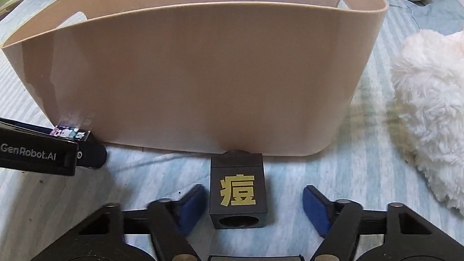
> A person stands in front of the camera, facing it. Which of their hands, left or right, is farther from the fluffy white plush toy?
right
> Compared with the left side of the image, does the right side show less or more of the fluffy white plush toy?
more
